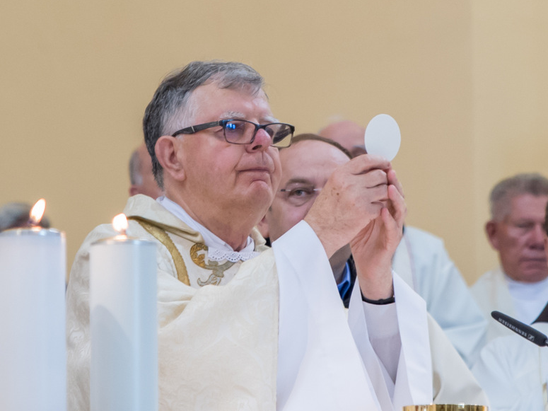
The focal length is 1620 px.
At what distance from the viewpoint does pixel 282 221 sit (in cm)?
652

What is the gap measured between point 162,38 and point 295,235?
5.87 m

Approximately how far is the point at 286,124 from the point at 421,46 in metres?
6.58

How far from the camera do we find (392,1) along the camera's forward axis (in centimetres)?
1111

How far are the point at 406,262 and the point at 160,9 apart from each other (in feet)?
6.89

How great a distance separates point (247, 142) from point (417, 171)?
658 centimetres

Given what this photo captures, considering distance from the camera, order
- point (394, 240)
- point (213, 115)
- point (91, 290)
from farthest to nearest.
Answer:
point (213, 115)
point (394, 240)
point (91, 290)

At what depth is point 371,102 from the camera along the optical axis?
10.9 m

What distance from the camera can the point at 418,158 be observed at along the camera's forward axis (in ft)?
36.4

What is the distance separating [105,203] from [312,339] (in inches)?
207

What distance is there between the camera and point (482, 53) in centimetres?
1147

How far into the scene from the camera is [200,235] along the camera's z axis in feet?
15.1

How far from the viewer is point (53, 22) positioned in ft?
28.0

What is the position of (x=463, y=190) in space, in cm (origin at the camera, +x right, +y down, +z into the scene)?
(131, -10, 1115)

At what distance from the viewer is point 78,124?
27.8ft

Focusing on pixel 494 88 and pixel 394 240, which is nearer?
pixel 394 240

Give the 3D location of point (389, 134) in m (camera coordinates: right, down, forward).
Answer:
(0.26, -0.16, 3.57)

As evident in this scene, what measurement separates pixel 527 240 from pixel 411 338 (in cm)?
652

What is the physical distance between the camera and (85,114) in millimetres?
8537

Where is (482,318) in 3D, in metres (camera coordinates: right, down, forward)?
(1.16, 0.63, 8.98)

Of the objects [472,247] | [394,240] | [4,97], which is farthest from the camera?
[472,247]

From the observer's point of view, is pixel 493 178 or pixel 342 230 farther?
pixel 493 178

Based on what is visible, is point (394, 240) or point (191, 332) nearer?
point (191, 332)
